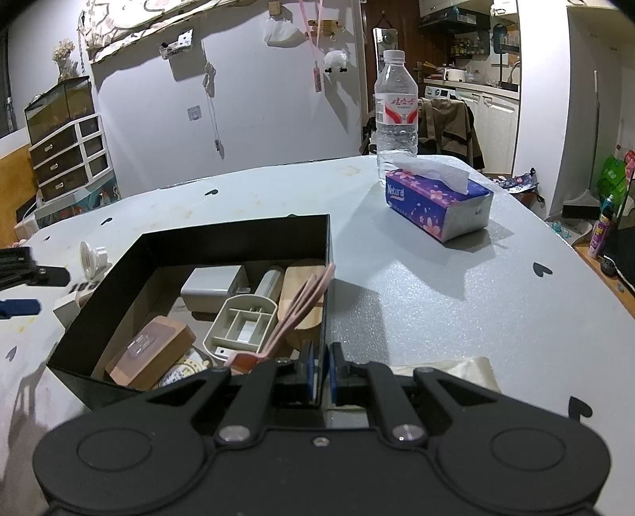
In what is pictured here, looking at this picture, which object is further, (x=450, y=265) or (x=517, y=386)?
(x=450, y=265)

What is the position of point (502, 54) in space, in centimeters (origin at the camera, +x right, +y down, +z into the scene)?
(155.1, -191.7, 167.1)

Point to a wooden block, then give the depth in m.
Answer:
(153, 353), 0.187 m

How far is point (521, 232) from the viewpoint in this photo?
1.084 feet

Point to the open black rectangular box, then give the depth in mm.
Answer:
(238, 238), 267 mm

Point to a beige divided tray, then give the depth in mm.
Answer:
(242, 324), 226 mm

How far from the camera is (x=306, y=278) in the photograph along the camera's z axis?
0.819 feet

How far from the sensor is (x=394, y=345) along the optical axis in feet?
0.716

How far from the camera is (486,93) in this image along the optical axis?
1567 mm

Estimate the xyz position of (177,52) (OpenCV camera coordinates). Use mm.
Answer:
(-560, -851, 782)

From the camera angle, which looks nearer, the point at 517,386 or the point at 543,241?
the point at 517,386

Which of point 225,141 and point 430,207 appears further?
point 225,141

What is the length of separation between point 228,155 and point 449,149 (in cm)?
88.7

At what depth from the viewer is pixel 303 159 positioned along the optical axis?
114.4cm

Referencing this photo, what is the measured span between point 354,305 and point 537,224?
313 mm

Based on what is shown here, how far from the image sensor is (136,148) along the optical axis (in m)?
1.023

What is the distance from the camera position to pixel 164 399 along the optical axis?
6.6cm

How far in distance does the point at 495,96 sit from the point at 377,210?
1898 millimetres

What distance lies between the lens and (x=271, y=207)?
43.7 cm

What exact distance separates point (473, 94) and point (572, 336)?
229.0 cm
